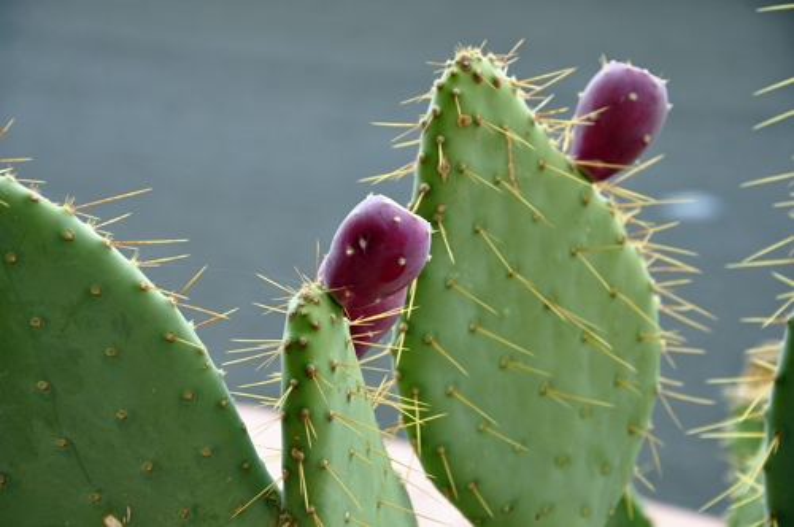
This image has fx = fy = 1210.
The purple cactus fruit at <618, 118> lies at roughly 63 cm from the camera.
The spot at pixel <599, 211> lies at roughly 65 cm from the camera.
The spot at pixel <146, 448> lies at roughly 50 cm from the camera.
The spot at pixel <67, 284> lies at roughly 48 cm from the camera.
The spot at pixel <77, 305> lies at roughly 49 cm from the camera.
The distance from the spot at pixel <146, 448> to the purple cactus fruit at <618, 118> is 30 cm.
